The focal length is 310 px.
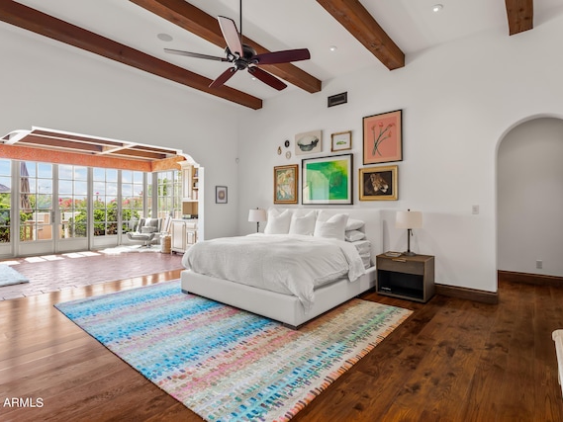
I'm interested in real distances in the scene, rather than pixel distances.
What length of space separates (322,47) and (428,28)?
132 centimetres

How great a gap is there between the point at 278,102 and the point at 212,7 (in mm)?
2761

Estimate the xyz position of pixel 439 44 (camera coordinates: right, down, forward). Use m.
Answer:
(2.09, -2.19, 4.09)

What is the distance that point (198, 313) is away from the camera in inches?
132

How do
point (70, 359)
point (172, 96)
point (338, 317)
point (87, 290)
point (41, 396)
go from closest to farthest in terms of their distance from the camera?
1. point (41, 396)
2. point (70, 359)
3. point (338, 317)
4. point (87, 290)
5. point (172, 96)

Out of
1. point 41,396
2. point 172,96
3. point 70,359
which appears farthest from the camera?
point 172,96

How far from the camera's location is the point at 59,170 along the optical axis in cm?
796

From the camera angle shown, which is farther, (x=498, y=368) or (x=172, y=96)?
(x=172, y=96)

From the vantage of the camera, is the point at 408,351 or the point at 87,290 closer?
the point at 408,351

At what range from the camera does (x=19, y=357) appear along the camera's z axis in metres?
2.44

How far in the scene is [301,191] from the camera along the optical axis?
5.57 m

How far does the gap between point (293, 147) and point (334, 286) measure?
9.97ft

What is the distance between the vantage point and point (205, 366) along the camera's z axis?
2303mm

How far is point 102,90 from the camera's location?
4505 mm

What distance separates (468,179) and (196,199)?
5.90m

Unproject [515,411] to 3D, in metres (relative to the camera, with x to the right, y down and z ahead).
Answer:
(1.32, 1.14, 1.75)

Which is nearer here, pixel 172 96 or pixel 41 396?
pixel 41 396

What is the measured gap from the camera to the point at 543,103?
11.2 ft

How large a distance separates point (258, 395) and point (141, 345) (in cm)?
123

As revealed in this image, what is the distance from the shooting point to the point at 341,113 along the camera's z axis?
5060 millimetres

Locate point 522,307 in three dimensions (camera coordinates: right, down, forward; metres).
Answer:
(2.74, 1.10, 3.50)

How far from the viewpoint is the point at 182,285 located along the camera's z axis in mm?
4146

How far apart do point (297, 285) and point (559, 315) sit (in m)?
2.81
